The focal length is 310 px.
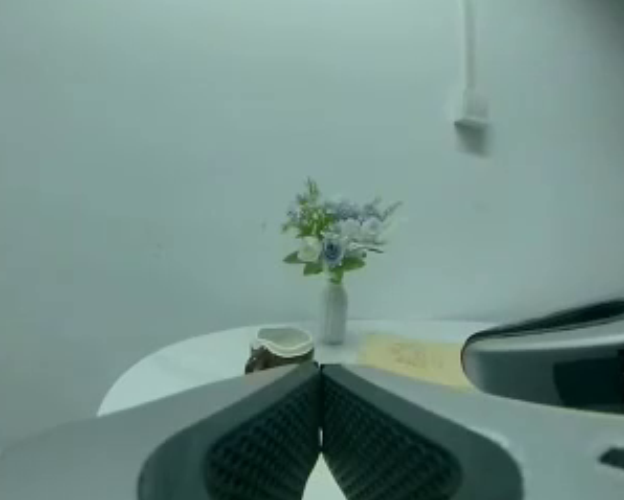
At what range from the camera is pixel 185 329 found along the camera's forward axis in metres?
0.745

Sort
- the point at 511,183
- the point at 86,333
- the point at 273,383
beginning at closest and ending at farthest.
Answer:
the point at 273,383, the point at 86,333, the point at 511,183

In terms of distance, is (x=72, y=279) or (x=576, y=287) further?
(x=576, y=287)

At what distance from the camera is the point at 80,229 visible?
67.9cm

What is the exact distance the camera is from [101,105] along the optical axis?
644mm

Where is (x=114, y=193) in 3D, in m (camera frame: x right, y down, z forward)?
(-0.476, -0.127, 0.679)

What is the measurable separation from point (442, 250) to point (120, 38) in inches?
39.77

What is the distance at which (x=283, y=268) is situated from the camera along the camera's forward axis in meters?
0.756

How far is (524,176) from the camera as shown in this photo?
81.7 cm

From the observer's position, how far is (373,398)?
0.086 metres

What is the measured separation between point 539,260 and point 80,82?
1.388 meters

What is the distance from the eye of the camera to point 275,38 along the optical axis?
679 mm

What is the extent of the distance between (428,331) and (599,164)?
0.886 metres

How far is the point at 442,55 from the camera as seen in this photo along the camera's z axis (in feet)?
2.424

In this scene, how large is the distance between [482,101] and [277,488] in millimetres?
924

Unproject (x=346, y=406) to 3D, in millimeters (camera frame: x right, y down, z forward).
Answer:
(11, 50, 96)

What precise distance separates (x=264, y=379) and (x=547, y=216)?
3.484 ft

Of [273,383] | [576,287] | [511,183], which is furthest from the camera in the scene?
[576,287]

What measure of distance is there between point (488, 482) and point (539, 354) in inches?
3.25

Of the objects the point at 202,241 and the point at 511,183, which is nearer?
the point at 202,241

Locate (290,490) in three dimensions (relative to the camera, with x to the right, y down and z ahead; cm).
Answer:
(-0.7, 7.7, 8.9)

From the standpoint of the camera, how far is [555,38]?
2.562ft

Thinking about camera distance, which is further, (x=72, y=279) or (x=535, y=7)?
(x=535, y=7)
